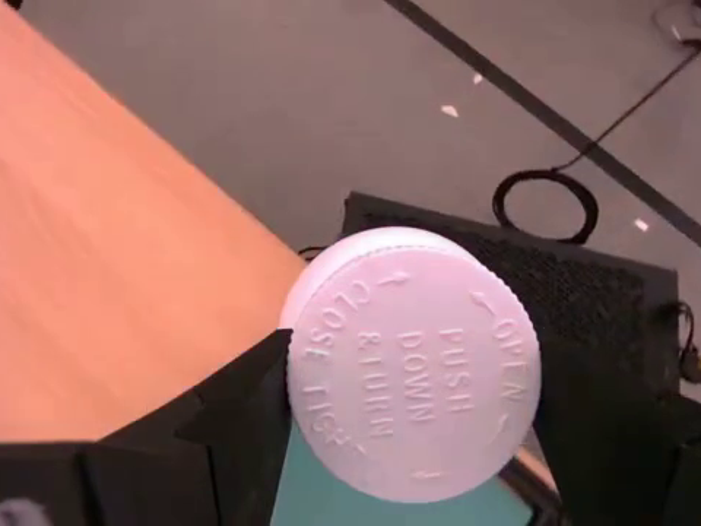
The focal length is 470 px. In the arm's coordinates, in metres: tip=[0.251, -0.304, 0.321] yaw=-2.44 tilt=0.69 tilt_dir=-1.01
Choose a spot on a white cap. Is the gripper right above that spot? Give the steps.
White cap: at (414, 366)
Where the gripper would land: (405, 345)
Offset right in the image ~ -0.001 m
Offset up in the image ~ -0.006 m
Image right, in the arm's axes = (cos(yaw), sin(yaw)) = (cos(-2.44), sin(-2.44)) = (-0.764, -0.645)
Image up, in the arm's axes = (-sin(yaw), cos(yaw)) = (0.645, -0.764)
Move = offset right * image right + offset up * image up = -0.001 * (-0.764, -0.645) + (-0.006) * (0.645, -0.764) = (-0.003, 0.005) m
Target = tip + move = (0.251, -0.304) + (-0.003, 0.005) = (0.248, -0.299) m
Distance to move = sqrt((-0.003)**2 + 0.005**2) = 0.006 m
Lined up (within 0.02 m)? 0.006 < 0.02, so yes
